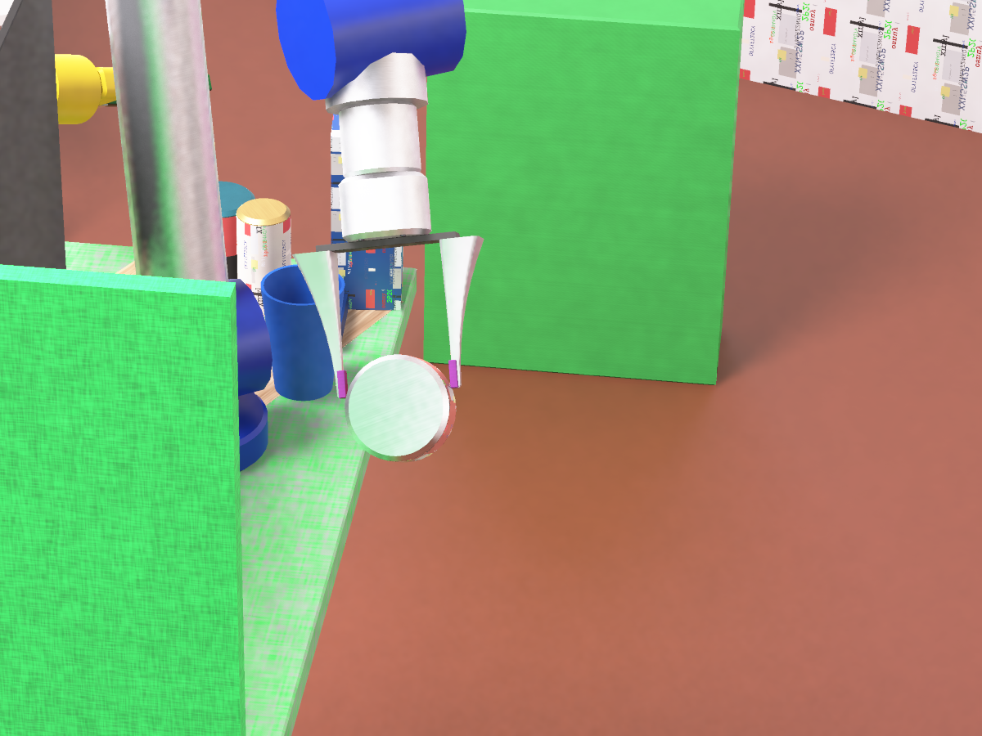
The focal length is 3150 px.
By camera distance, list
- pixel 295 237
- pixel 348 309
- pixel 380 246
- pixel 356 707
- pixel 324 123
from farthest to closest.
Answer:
pixel 324 123 → pixel 295 237 → pixel 356 707 → pixel 348 309 → pixel 380 246

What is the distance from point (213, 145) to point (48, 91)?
0.526 feet

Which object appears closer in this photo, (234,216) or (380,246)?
(380,246)

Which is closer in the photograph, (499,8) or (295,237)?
(499,8)

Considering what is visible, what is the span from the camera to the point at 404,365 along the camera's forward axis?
8.169ft

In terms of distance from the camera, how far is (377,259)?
10.339 feet

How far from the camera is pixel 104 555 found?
2226mm

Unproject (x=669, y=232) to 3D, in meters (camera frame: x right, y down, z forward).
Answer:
(0.269, -0.204, 4.739)

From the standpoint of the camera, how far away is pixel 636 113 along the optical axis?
15.237ft

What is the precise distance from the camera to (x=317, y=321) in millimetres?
2976

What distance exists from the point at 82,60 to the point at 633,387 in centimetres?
185.4

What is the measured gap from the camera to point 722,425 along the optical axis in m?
4.769

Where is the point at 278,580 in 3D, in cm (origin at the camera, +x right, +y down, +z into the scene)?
(-18.7, 18.7, 276.8)

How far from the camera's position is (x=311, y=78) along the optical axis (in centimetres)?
251.5

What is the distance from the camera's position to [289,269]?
9.923 ft

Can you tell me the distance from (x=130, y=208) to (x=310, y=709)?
143.2 centimetres

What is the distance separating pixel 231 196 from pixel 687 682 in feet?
4.329
